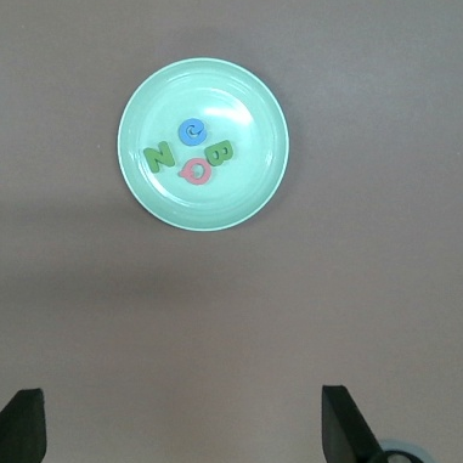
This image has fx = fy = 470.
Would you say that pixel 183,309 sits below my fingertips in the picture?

No.

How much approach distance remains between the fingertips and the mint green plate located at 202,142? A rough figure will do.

41 centimetres or so.

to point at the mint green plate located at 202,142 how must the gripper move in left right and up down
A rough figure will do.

The move is 0 centimetres right and 11 centimetres up.

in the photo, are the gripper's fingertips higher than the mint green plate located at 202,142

No.

